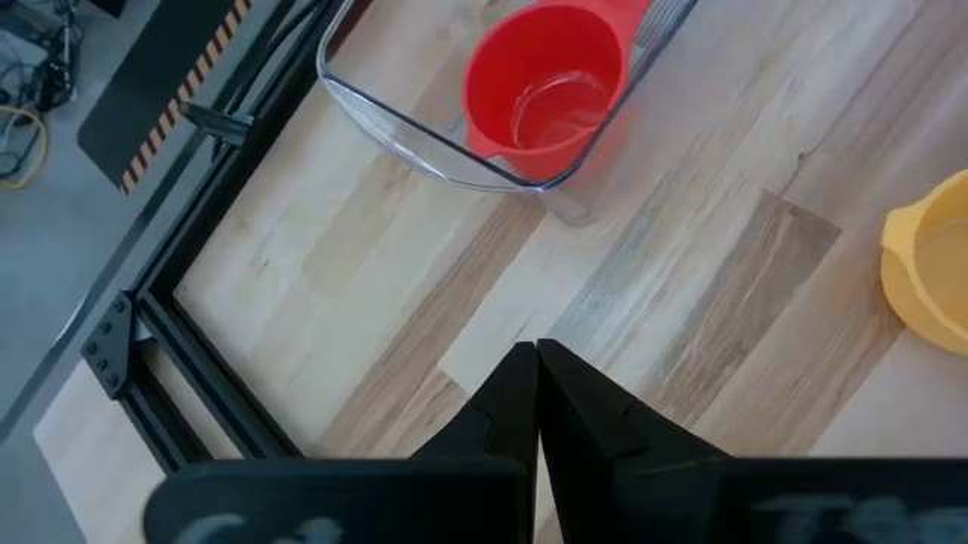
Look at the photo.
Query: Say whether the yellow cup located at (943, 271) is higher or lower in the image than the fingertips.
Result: In the image, the yellow cup located at (943, 271) appears higher than the fingertips.
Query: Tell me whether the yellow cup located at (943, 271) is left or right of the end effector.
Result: Right, that's it.
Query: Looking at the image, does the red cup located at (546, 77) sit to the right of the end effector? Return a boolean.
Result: True
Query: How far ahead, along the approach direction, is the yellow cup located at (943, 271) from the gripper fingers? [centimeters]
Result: 11.0 centimeters.
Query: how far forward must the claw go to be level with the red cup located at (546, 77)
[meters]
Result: It's 0.227 meters.
